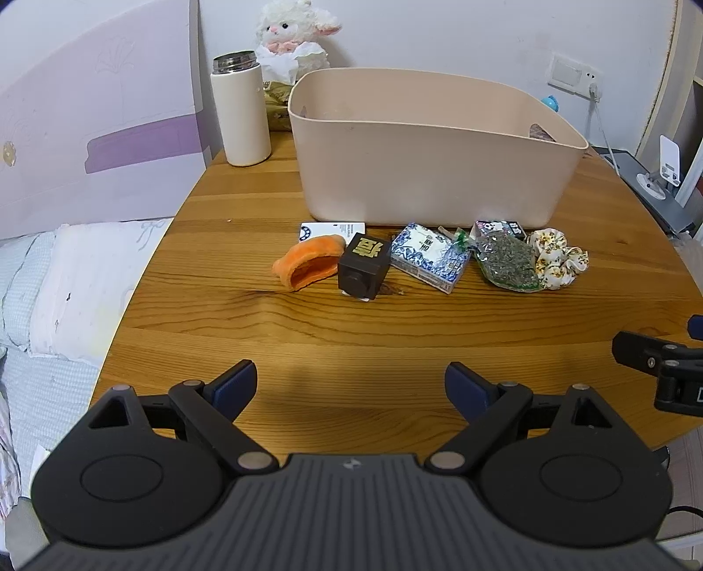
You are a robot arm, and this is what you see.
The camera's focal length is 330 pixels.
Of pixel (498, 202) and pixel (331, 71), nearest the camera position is pixel (498, 202).
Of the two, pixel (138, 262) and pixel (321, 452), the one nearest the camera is pixel (321, 452).
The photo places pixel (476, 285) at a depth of 27.7 cm.
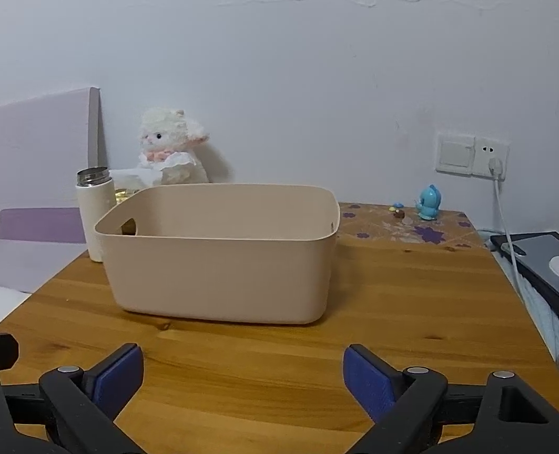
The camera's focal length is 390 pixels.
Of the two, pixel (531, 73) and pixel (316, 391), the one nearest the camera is pixel (316, 391).
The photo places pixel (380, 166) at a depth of 83.2 cm.
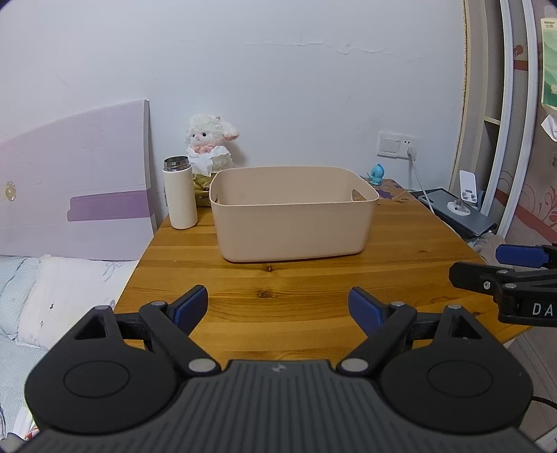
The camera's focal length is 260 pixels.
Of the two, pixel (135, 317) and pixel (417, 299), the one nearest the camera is pixel (135, 317).
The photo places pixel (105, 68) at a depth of 60.9 cm.
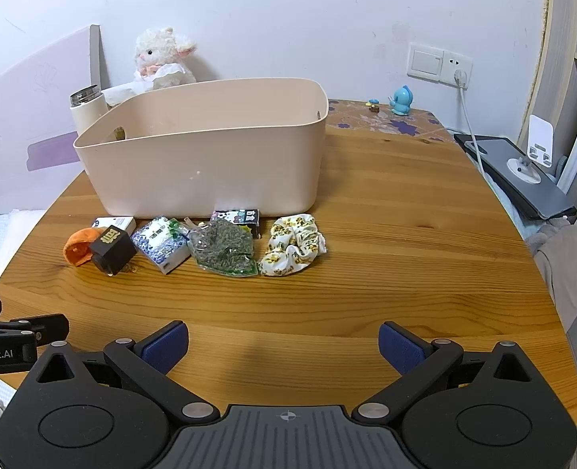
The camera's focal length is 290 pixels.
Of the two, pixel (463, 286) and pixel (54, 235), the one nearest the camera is pixel (463, 286).
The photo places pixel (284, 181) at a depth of 29.4 cm.
